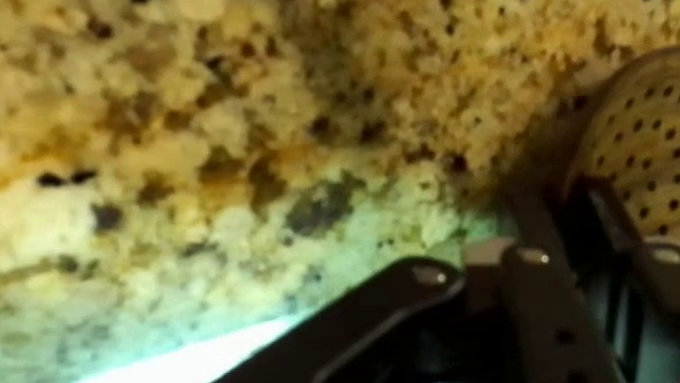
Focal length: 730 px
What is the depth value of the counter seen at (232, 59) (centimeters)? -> 13.6 cm.
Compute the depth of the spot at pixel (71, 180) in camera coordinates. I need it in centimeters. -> 13.1 cm.
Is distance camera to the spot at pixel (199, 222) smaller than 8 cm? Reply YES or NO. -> NO.
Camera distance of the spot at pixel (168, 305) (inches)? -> 5.7 in.
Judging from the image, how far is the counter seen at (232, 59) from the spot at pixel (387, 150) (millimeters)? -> 39 mm.
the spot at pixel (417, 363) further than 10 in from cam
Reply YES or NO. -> NO.
